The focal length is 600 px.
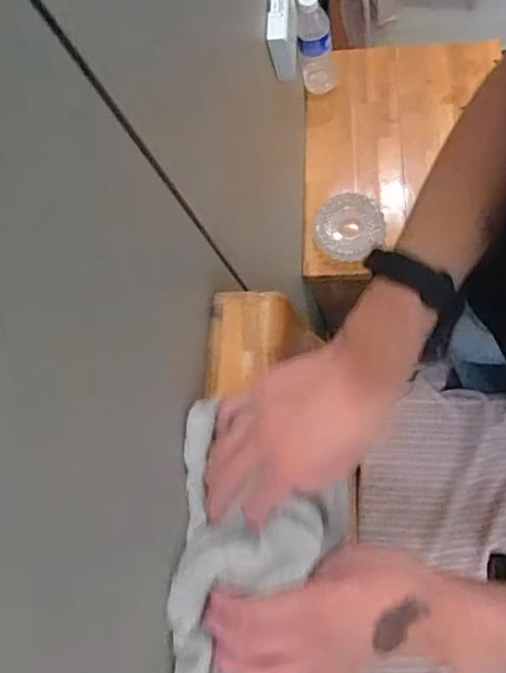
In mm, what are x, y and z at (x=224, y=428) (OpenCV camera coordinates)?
(-14, 61, 455)

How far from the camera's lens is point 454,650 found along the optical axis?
1.342 feet

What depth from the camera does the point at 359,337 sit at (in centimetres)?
42.5

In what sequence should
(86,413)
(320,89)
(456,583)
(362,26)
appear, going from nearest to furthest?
1. (456,583)
2. (86,413)
3. (320,89)
4. (362,26)

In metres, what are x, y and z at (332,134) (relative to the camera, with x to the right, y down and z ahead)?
(0.165, -0.410, 1.142)

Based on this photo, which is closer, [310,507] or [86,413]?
[310,507]

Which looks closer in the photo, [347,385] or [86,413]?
[347,385]

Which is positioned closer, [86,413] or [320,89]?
[86,413]

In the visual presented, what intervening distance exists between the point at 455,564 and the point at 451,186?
0.722m

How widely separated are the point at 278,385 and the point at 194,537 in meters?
0.121

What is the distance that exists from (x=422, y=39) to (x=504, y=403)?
1.119 metres

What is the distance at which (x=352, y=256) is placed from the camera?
1.051 meters

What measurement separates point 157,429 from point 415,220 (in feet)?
1.081

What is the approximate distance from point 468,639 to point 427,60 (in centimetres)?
107.9

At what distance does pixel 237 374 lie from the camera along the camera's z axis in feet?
1.625

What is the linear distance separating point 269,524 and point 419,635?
0.120 m

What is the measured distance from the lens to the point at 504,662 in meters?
0.407

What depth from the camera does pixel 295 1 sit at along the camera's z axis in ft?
3.153

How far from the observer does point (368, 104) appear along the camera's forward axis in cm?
115.1

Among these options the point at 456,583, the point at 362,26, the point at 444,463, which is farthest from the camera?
the point at 362,26

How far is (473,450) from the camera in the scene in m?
1.000

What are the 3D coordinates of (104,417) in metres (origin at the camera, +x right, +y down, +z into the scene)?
(-0.129, 0.067, 0.613)

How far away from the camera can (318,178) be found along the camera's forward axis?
1.135 metres
